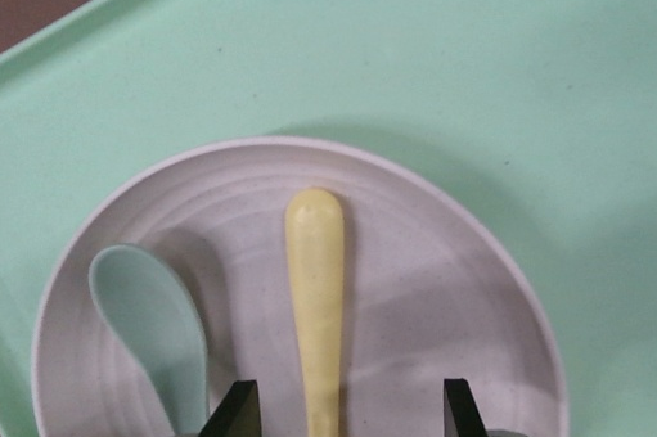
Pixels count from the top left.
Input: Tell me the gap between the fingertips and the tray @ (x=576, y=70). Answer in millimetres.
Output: Approximately 136 mm.
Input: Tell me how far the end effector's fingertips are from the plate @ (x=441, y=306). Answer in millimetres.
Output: Approximately 49 mm.
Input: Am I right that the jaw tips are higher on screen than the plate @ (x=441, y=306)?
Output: No.
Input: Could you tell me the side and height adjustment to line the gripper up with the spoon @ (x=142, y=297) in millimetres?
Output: 80 mm to the left, 27 mm up.
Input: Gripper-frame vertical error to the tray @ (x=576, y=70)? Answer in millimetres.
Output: 110 mm up.
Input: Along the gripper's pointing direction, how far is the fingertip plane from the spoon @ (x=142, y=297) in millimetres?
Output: Approximately 27 mm.
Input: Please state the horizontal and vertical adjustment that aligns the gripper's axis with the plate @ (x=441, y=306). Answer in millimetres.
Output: 33 mm to the right, 24 mm up.
